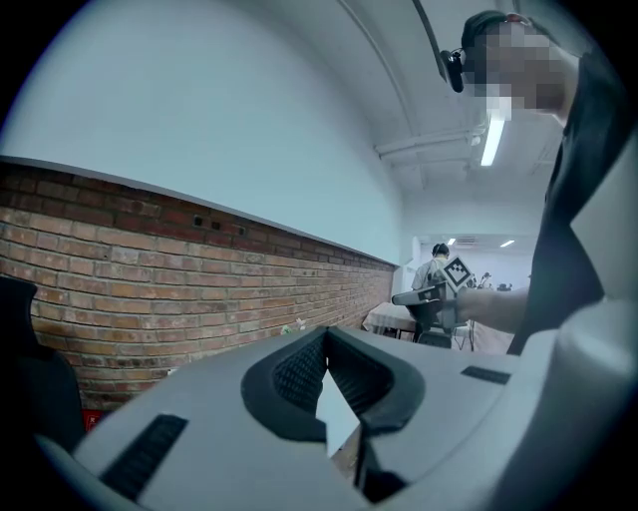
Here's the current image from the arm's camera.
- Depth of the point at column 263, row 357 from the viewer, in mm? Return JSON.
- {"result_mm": 67}
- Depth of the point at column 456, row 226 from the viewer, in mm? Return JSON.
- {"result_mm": 2483}
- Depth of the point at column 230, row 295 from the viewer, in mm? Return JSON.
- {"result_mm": 621}
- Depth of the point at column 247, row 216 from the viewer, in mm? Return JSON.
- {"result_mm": 581}
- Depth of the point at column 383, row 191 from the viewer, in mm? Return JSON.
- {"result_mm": 1905}
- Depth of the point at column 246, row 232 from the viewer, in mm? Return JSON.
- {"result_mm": 679}
